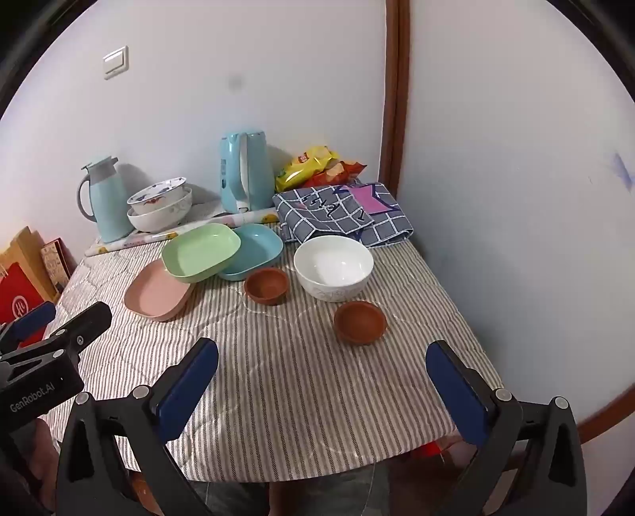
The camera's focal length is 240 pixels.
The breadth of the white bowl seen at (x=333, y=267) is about 11.8 centimetres.
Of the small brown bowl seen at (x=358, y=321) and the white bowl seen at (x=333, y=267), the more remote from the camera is the white bowl.
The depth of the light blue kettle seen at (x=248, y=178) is 51.7 centimetres.
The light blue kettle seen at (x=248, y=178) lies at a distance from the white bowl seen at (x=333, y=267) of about 30.0 centimetres.
